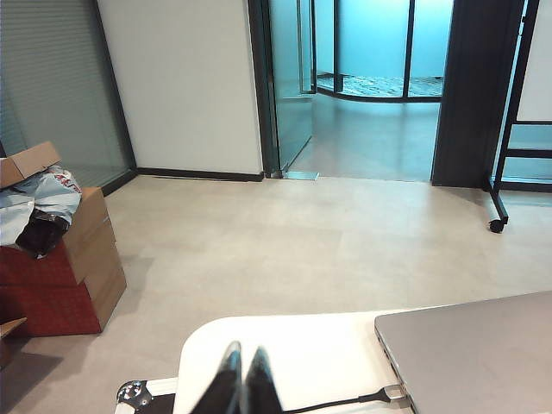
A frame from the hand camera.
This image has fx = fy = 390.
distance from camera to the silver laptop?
~0.362 metres

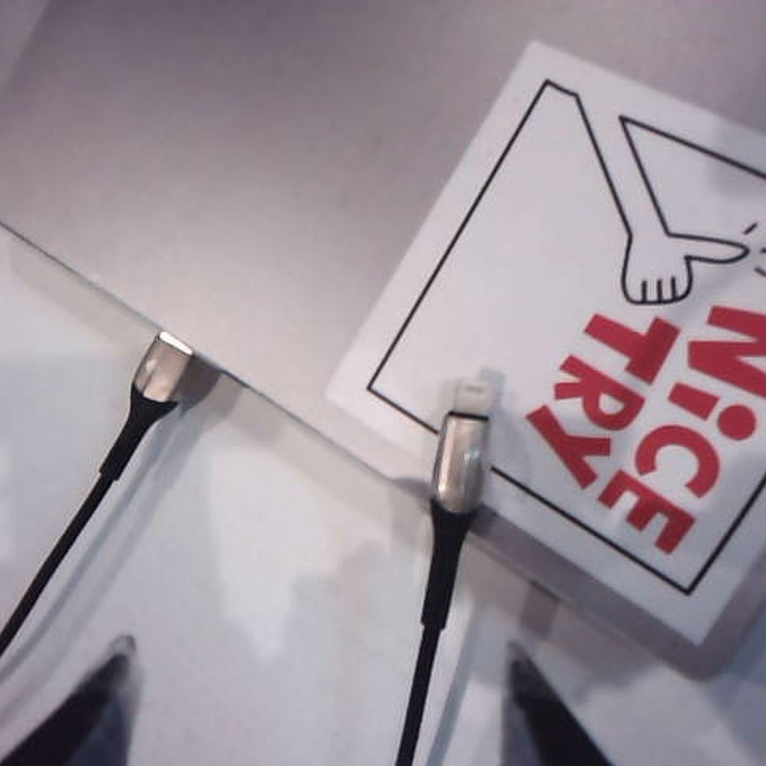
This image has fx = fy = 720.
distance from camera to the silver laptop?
~0.179 metres

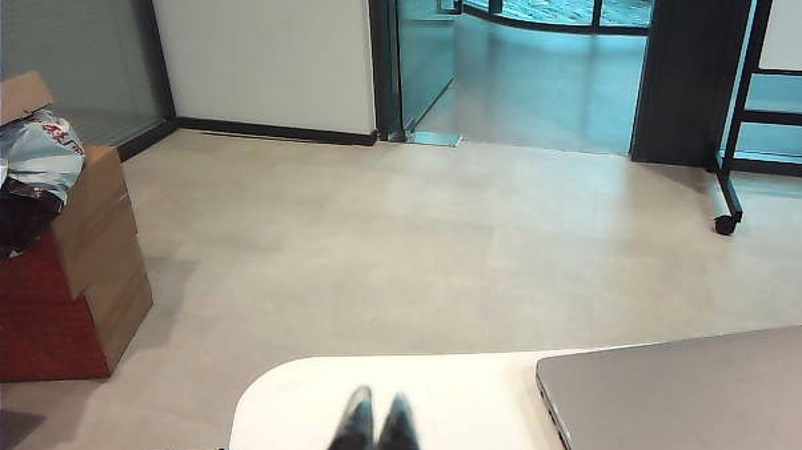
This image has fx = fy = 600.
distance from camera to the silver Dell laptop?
~0.376 metres

